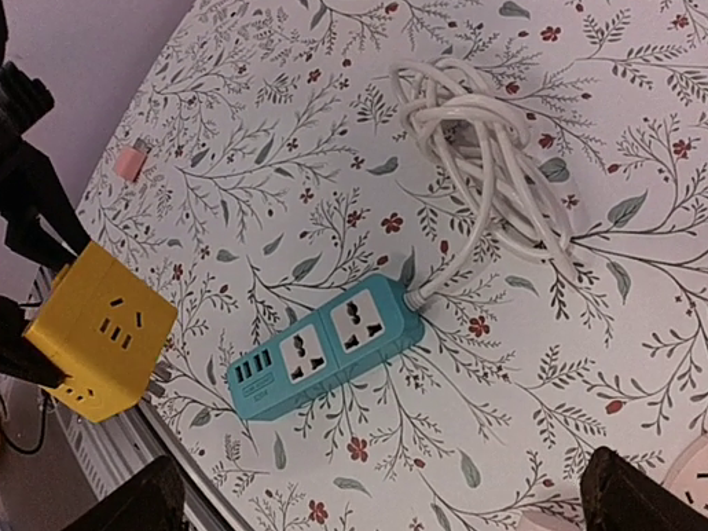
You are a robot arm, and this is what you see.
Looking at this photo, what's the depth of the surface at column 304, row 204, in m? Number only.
0.406
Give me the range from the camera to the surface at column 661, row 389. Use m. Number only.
0.225
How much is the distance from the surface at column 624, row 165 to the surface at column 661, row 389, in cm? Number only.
14.5
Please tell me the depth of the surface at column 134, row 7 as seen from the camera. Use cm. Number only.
64.3
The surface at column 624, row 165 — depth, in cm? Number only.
26.8
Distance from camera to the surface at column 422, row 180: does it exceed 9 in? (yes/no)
Yes
